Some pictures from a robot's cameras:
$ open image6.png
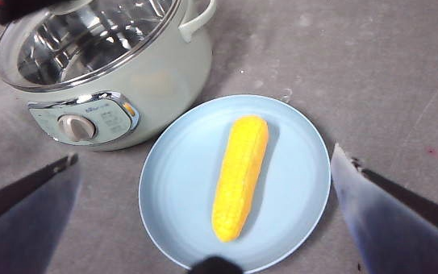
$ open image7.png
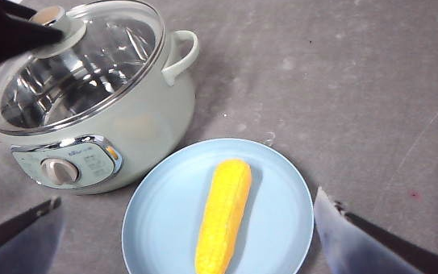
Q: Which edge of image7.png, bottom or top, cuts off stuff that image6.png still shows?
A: Bottom
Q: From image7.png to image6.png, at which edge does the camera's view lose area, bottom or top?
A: Top
